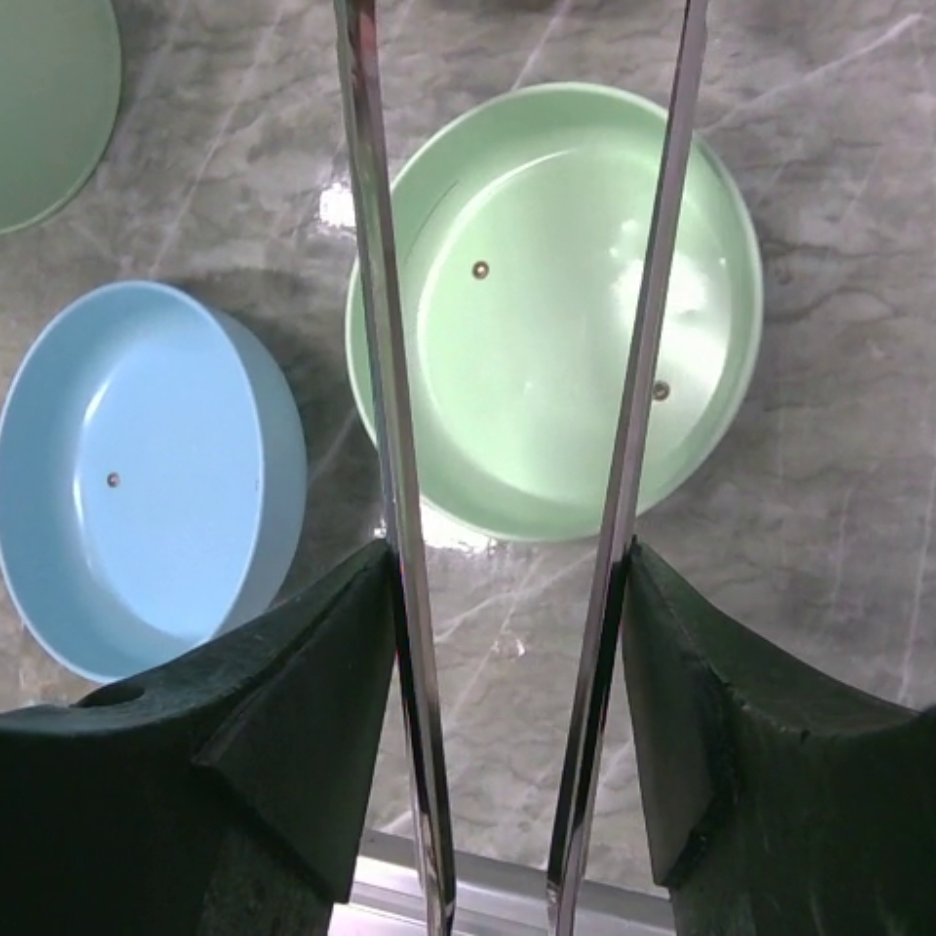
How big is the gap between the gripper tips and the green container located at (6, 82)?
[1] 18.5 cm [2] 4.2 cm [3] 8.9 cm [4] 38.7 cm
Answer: [1] 18.5 cm
